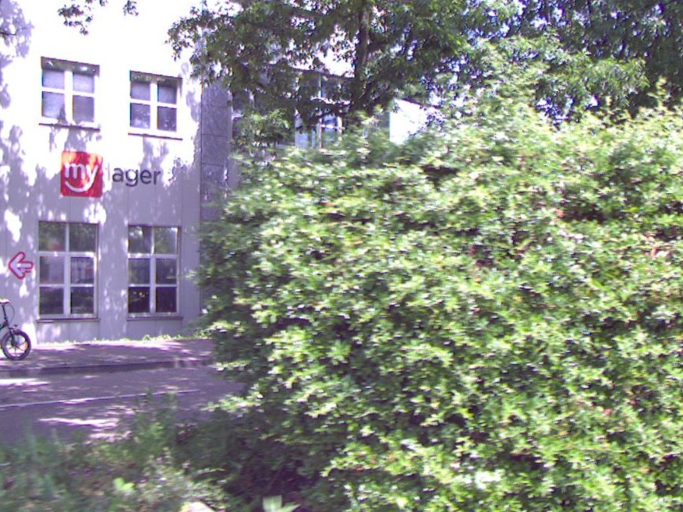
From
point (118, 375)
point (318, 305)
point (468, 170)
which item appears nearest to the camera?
point (318, 305)

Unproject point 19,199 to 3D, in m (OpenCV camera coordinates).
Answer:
(-9.93, -1.69, 22.68)

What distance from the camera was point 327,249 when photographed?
3.77 metres

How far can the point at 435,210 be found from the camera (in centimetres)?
369

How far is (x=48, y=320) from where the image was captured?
23.2 meters

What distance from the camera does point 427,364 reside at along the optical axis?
3478 mm

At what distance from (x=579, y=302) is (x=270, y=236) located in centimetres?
148

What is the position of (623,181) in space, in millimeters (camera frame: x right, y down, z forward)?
(1350, -350, 3953)

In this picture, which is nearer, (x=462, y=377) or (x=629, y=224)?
(x=462, y=377)

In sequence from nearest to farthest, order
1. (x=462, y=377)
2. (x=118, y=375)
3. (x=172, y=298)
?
(x=462, y=377) < (x=118, y=375) < (x=172, y=298)

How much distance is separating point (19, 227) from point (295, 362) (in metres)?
21.5

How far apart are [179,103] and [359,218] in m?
23.8

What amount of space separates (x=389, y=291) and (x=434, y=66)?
1.56 m

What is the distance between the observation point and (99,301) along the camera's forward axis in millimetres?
24255

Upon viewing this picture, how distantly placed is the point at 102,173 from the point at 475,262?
2256 centimetres

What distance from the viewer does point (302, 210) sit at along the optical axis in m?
3.88

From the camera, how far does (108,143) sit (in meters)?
24.6

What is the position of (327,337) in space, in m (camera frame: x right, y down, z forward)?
(-0.07, 0.36, 3.59)

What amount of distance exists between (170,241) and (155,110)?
5.13 m

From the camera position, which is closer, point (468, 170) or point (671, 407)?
point (671, 407)

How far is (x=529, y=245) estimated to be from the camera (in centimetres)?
372

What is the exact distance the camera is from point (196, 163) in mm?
26539

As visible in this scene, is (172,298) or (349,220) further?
(172,298)
